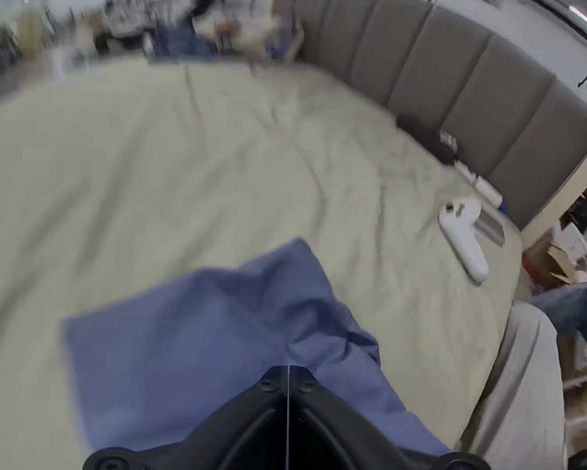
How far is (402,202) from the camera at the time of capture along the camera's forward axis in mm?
327

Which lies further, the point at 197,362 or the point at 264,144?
the point at 264,144

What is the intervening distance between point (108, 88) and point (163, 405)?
60.8cm

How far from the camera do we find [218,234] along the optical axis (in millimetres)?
216

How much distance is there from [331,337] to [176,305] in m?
0.092

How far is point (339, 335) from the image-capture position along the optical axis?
0.142 metres

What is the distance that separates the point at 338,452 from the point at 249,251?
0.584 ft

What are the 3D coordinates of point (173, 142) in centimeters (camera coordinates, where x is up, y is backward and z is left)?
(12.1, -28.7, 15.2)

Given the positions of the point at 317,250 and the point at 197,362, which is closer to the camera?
the point at 197,362

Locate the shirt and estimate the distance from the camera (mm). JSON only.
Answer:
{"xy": [196, 343], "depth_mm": 118}

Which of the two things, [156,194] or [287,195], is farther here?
[287,195]

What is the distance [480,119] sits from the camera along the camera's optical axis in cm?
43.1

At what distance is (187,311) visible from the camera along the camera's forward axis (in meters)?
0.125

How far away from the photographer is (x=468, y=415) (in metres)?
0.152

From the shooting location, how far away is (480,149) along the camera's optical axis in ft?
1.506

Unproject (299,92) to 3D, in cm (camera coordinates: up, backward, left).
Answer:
(32.0, -50.9, -1.5)

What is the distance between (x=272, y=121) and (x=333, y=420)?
400 mm

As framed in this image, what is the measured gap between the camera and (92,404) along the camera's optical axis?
3.41 inches
